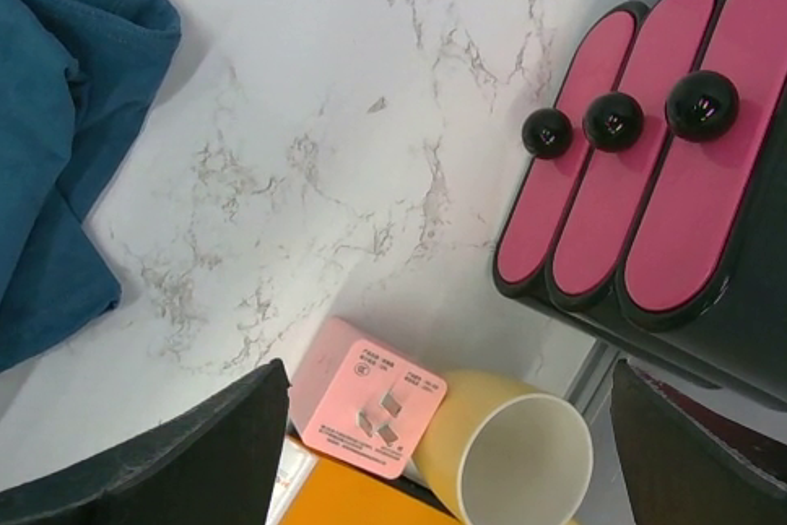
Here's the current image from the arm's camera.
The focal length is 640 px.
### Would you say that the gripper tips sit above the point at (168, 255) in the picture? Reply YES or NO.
NO

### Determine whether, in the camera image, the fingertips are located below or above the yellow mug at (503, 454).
above

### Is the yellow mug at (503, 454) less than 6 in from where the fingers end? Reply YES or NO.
NO

